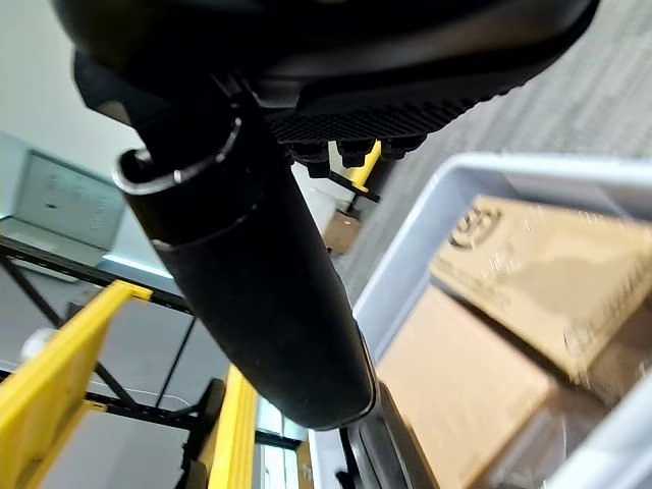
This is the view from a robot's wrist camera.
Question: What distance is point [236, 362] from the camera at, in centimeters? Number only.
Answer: 7.3

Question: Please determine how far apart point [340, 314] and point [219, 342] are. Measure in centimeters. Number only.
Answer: 2.9

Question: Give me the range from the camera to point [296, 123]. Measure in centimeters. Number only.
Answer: 6.4

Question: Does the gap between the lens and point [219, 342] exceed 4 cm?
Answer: yes

